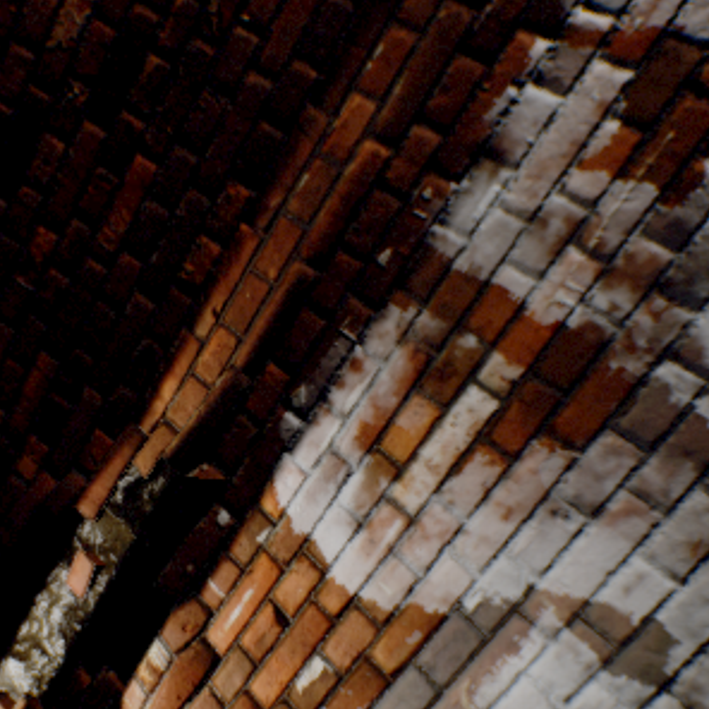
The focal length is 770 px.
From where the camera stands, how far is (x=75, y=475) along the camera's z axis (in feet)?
7.09

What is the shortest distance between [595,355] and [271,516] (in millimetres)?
817

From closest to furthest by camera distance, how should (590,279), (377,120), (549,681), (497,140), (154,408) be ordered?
(549,681) < (590,279) < (497,140) < (377,120) < (154,408)

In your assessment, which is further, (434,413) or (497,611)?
(434,413)

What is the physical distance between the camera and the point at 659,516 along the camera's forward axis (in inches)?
58.3

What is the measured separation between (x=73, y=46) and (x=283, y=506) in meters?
1.36

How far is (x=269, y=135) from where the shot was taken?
202 cm

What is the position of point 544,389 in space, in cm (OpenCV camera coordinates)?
(36, 8, 163)

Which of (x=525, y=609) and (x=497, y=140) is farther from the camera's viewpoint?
(x=497, y=140)

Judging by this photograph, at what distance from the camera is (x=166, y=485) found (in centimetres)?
204

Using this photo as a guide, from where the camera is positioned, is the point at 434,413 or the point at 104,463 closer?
the point at 434,413

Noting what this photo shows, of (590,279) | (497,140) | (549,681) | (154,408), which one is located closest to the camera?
(549,681)

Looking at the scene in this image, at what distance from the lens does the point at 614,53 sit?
5.59 feet

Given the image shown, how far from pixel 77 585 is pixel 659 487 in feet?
5.13

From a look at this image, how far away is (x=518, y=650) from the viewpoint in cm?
154

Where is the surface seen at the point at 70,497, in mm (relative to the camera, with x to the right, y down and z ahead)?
(-837, 419, 2125)

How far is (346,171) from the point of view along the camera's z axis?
1.93 metres

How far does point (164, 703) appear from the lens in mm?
1908

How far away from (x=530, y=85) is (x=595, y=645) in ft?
3.70

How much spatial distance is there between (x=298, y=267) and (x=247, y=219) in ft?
0.65

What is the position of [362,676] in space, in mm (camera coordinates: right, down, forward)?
(20, 738, 1694)

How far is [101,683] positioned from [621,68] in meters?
1.93

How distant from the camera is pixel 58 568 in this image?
7.10ft
